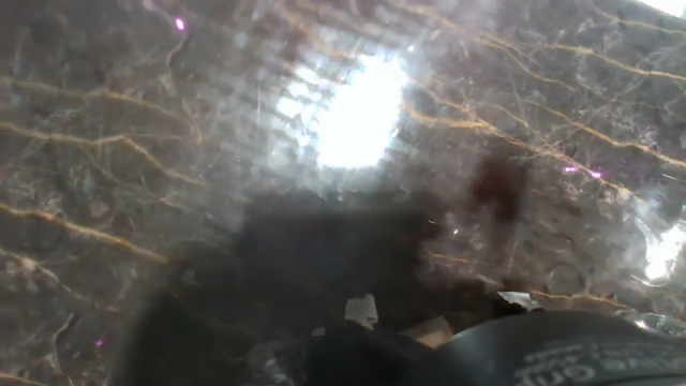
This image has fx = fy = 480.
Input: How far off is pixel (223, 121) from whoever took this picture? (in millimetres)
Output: Roughly 226 mm.
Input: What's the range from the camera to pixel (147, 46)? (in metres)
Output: Close to 0.222 m.
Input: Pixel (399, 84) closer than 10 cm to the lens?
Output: no
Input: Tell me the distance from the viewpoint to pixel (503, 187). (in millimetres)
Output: I'd say 237 mm.
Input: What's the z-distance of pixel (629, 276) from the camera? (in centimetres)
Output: Roughly 24.5 cm from the viewpoint.
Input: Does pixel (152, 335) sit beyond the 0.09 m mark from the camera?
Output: yes
